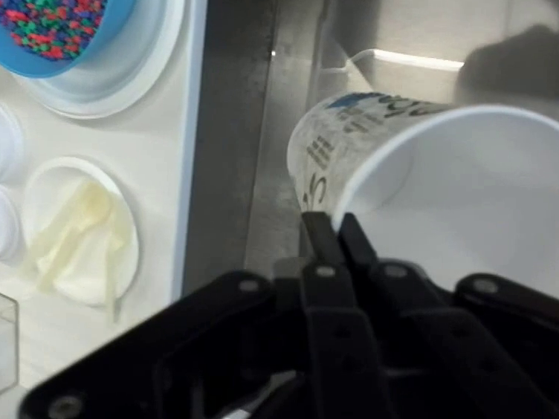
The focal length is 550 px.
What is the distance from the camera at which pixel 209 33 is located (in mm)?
458

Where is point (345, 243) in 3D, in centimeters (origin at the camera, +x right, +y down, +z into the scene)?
(1.8, 0.9, 15.1)

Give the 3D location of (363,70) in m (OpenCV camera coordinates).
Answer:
(0.082, -0.138, 0.547)

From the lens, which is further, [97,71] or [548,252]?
[97,71]

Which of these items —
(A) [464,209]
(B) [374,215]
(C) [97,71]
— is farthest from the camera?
(C) [97,71]

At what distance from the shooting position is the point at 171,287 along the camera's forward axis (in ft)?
1.666

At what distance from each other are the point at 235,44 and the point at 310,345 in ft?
1.460

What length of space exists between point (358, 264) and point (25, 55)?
1.379 ft

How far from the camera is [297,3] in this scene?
0.553 m

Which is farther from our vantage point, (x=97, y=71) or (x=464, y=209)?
(x=97, y=71)

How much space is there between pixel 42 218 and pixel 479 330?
539mm

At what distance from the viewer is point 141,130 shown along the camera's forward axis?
47.8 cm

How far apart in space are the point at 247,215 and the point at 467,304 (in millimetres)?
506

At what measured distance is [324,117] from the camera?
8.61 inches

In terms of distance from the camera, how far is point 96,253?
541 millimetres

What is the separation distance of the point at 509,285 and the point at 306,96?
18.47 inches

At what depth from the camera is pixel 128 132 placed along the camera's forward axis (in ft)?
1.593

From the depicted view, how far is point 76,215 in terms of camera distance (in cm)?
54.0

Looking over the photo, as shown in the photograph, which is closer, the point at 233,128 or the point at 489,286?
the point at 489,286

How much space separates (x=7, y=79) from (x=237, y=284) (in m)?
0.518

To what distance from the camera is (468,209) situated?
0.688 ft

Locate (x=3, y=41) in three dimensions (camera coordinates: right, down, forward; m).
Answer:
(-0.240, -0.147, 0.451)

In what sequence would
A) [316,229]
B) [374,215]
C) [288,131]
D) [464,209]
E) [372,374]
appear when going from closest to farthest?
[372,374], [316,229], [464,209], [374,215], [288,131]
